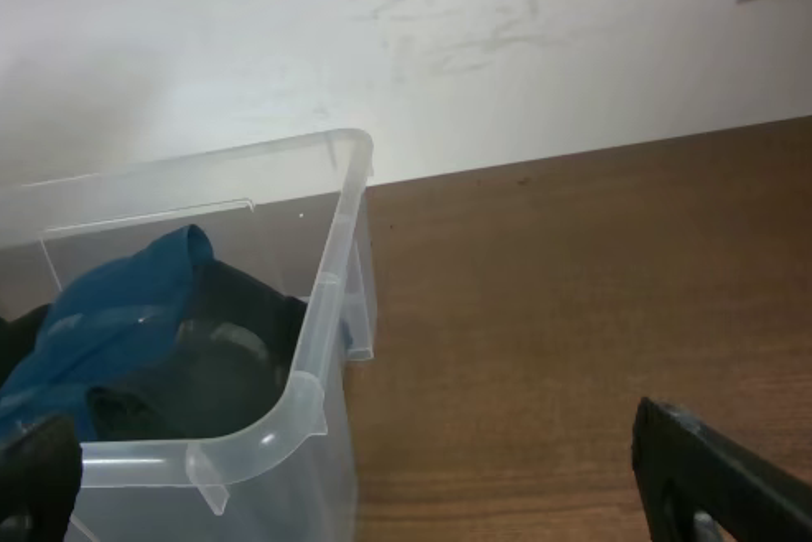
**Check the distance from my fingertips to the blue garment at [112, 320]. I need it in centimetres. Round it. Use a full sentence.**
The straight-line distance between the gripper tips and the blue garment is 28 cm.

